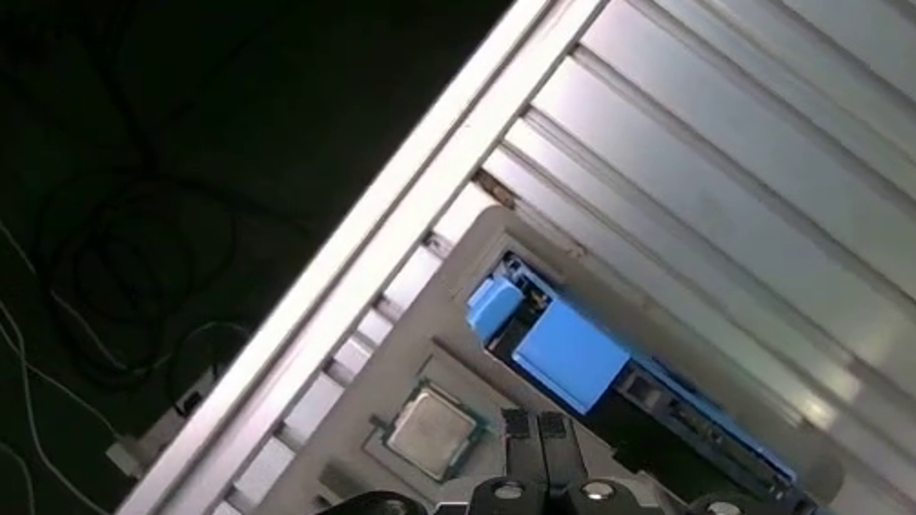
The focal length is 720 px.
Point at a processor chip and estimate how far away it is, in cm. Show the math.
Location: (432, 434)
Endpoints: (402, 411), (463, 454)
Size in pixels = √((463 − 402)² + (454 − 411)²) = 75 px
Actual size ≈ 3.5 cm
Depth = focal length × actual size / size in pixels = 720 × 3.5 / 75 = 33.6 cm
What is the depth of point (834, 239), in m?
0.36
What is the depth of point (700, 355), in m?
0.35
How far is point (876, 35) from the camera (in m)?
0.36
